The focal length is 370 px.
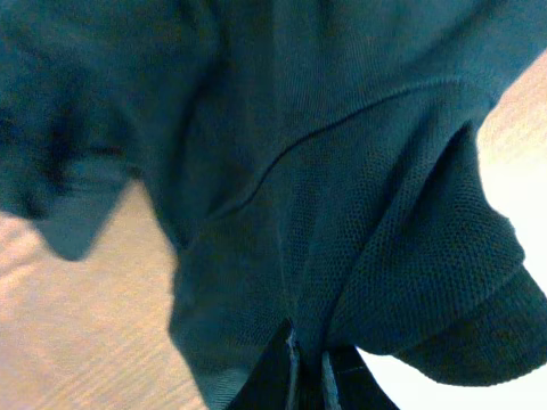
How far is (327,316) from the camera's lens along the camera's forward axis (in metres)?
0.088

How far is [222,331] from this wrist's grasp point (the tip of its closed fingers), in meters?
0.117

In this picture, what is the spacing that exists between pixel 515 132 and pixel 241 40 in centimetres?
14.8

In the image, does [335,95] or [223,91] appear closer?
[335,95]

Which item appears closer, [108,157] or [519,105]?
[519,105]

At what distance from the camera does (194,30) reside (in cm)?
20.5

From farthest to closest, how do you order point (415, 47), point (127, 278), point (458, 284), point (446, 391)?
point (127, 278) > point (446, 391) > point (415, 47) > point (458, 284)

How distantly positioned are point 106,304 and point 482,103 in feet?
0.807

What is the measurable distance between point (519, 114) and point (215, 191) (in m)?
0.160

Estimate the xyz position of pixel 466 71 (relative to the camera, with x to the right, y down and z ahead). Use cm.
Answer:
(8.9, -6.2, 16.1)

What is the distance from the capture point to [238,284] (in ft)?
0.636

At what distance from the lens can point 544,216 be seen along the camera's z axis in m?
0.172

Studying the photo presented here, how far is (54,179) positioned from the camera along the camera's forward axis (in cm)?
20.7

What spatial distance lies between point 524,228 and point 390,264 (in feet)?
0.417

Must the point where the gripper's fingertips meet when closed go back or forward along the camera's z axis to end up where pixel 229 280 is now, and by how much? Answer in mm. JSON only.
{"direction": "forward", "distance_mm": 102}

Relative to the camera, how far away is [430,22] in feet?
0.534

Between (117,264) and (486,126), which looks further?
(117,264)

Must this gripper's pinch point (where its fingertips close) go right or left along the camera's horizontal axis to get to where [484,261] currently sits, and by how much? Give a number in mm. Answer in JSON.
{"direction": "right", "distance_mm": 42}

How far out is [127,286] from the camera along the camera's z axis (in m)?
0.240

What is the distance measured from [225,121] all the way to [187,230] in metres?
0.064

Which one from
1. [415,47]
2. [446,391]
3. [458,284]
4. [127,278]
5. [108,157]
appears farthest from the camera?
[127,278]

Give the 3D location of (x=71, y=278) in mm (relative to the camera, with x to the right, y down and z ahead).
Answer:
(-129, 47, 251)

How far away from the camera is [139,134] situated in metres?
0.210

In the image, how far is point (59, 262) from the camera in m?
0.252

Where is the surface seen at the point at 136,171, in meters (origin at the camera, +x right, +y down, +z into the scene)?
(-0.078, -0.019, 0.221)

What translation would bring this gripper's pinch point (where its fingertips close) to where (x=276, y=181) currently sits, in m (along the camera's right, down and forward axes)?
(-0.007, -0.045, 0.080)

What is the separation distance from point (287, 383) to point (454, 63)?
0.158m
